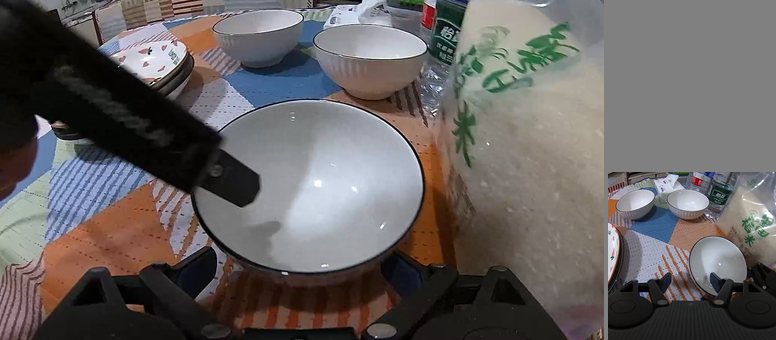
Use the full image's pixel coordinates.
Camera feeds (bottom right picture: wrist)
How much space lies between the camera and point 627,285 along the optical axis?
0.244ft

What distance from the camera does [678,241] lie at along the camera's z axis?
0.232 meters

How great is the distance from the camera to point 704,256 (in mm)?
189

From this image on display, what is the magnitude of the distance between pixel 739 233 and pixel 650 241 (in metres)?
0.204

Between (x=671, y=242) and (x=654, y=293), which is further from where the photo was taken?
(x=671, y=242)

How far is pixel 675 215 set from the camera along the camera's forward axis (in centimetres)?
23.7

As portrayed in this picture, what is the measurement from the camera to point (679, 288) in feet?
0.603

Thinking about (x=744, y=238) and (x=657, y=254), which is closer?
(x=744, y=238)

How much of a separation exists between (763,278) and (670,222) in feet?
0.877

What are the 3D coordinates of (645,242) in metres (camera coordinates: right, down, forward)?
(-0.112, -0.033, 0.212)

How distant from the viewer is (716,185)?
0.638 ft

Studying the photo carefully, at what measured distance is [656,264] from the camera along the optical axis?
196 mm

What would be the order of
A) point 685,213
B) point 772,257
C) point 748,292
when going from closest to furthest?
1. point 748,292
2. point 772,257
3. point 685,213

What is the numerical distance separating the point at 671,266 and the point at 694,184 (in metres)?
0.304

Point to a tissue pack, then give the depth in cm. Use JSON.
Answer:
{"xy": [666, 186], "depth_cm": 25.4}

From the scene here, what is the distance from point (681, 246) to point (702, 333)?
203 millimetres

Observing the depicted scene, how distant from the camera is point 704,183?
247 mm

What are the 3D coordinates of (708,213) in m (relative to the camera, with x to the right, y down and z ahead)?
(0.053, -0.134, 0.285)
